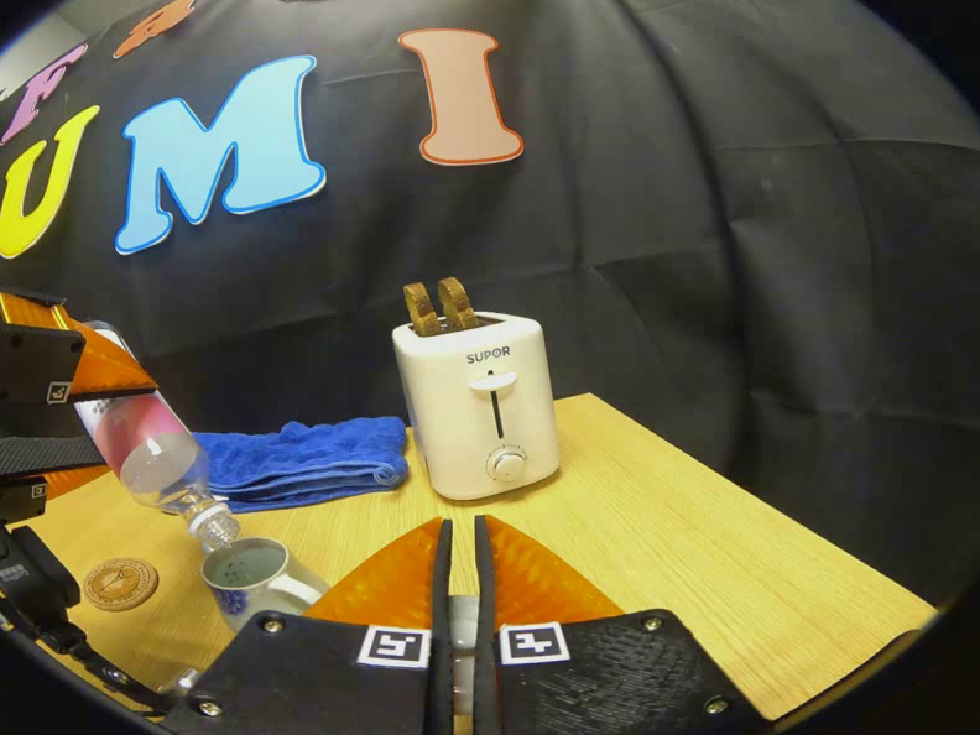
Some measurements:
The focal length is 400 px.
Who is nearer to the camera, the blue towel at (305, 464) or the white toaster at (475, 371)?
the white toaster
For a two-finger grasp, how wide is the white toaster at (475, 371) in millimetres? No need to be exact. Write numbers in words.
one hundred twenty-one millimetres
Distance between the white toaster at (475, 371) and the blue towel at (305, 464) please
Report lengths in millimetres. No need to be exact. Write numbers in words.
two hundred twenty-four millimetres
